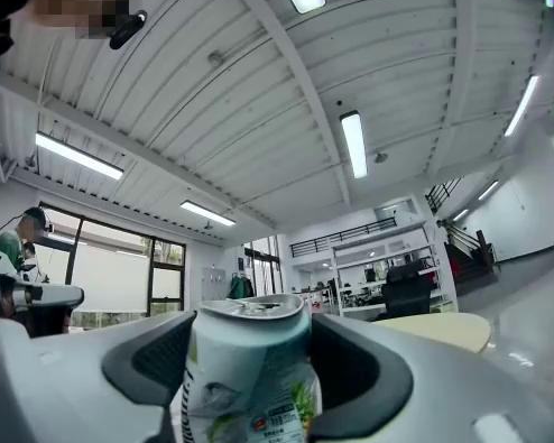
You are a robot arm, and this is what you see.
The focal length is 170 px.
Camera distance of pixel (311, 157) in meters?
Around 2.49 meters.
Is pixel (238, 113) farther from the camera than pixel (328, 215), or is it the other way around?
Pixel (328, 215).
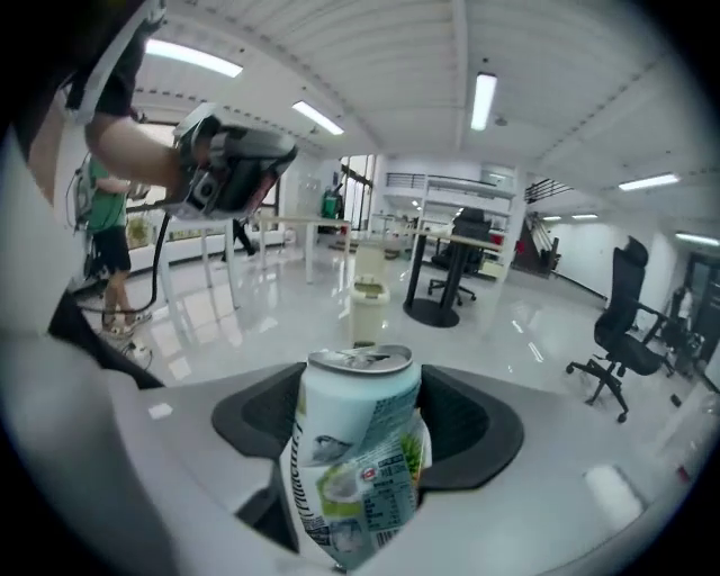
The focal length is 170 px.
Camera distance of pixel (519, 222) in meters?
Around 2.71 meters.
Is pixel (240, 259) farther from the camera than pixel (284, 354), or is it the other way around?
Pixel (240, 259).
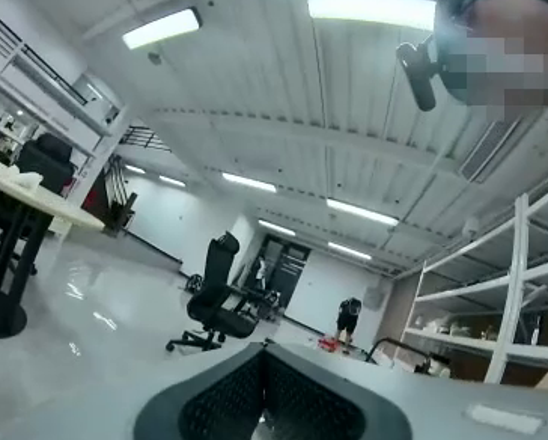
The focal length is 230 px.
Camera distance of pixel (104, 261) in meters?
Around 3.13 meters.
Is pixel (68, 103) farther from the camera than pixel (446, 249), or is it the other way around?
Pixel (446, 249).
